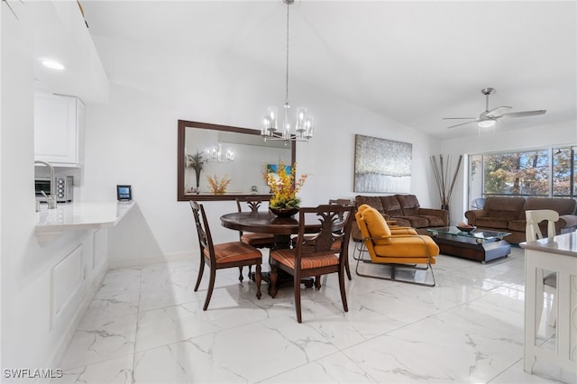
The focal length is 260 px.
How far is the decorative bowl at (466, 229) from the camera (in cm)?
400.6
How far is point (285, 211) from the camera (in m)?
2.652
